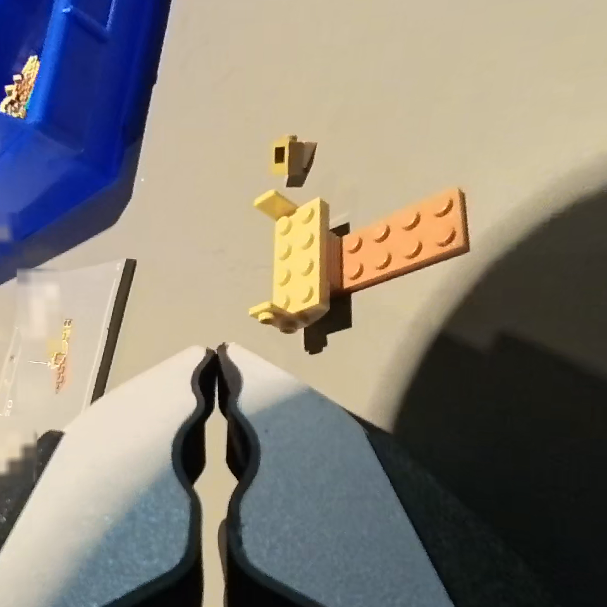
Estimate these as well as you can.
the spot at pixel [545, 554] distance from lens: 9.6 cm
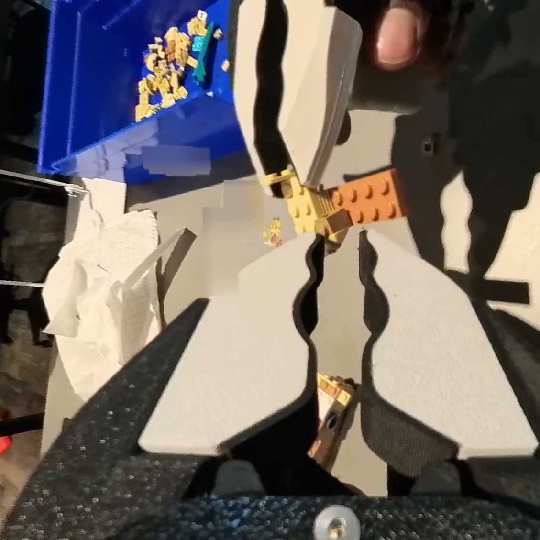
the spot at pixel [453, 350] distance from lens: 7.4 cm
